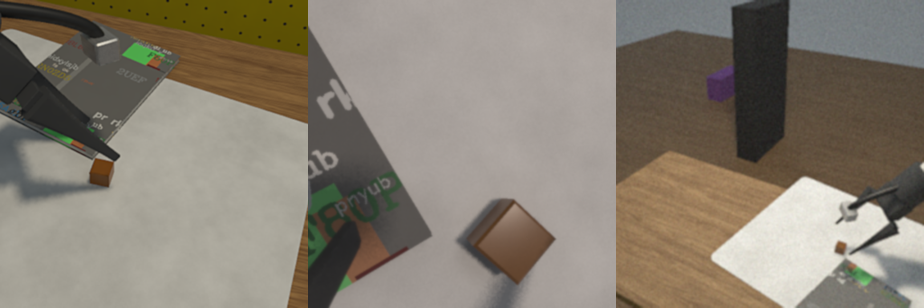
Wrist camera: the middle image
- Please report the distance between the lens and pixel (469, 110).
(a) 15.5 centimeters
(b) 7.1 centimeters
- a
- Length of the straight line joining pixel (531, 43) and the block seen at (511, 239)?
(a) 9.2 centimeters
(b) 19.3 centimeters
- a
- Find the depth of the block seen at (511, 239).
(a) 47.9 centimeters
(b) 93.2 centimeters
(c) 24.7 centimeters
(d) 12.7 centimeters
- d
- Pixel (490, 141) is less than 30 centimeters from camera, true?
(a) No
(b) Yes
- b
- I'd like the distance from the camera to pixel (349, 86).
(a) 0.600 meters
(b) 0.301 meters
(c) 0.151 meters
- c
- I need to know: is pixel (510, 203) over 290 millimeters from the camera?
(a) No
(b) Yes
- a
